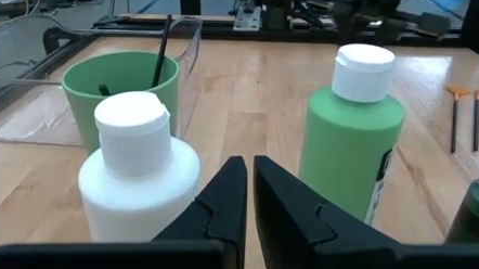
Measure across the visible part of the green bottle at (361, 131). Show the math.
Real size ≈ 4.5 cm
Edge pixels: (307, 114), (395, 142)
Apparent size = √((395 - 307)² + (142 - 114)²) = 92 px
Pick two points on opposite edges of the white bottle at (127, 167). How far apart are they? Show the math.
Real size ≈ 4.8 cm
Edge pixels: (82, 167), (199, 167)
Apparent size = 199 - 82 = 117 px
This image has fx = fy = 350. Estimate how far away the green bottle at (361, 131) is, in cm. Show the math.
Depth = focal length × real size / apparent size = 350 × 4.5 / 92 = 17.1 cm
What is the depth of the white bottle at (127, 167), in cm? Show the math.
Depth = focal length × real size / apparent size = 350 × 4.8 / 117 = 14.4 cm
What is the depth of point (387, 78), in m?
0.172
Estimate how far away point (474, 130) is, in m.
0.398
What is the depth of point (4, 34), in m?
0.452
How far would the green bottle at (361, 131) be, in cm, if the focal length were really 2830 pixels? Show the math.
Depth = focal length × real size / apparent size = 2830 × 4.5 / 92 = 138.4 cm
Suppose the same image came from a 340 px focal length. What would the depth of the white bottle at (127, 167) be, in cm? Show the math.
Depth = focal length × real size / apparent size = 340 × 4.8 / 117 = 13.9 cm
